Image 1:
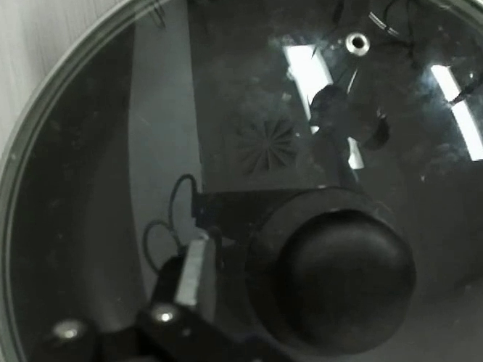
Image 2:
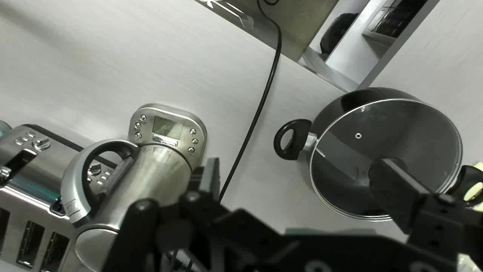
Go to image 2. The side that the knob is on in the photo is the left.
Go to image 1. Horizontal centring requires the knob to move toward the left.
